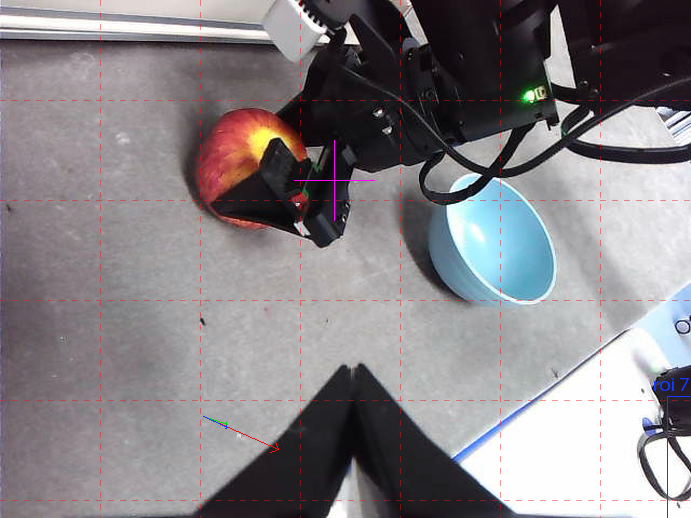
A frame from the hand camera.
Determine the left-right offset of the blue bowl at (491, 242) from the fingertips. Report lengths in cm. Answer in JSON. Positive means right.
{"right_cm": 13.3}
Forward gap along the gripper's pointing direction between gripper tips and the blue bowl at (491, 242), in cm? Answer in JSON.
{"value_cm": 34.6}
